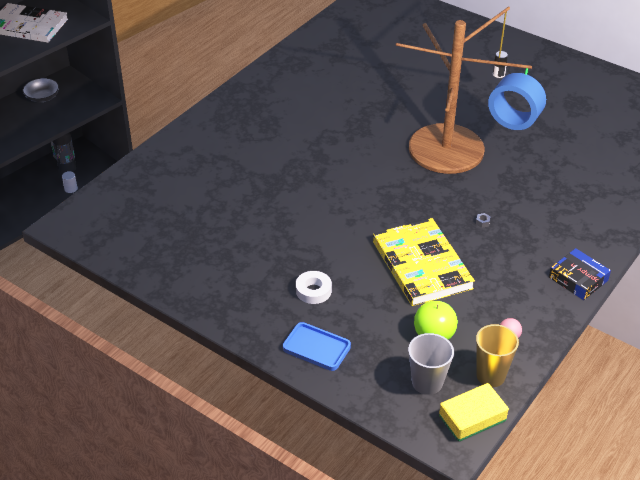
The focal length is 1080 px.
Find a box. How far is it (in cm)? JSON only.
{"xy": [579, 274], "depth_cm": 197.4}
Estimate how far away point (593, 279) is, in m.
1.965
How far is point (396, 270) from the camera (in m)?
1.987
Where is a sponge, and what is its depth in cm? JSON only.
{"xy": [473, 412], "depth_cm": 173.7}
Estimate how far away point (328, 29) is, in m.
2.618
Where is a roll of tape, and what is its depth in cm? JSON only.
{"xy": [313, 280], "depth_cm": 198.2}
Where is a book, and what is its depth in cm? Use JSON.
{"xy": [422, 262], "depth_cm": 200.3}
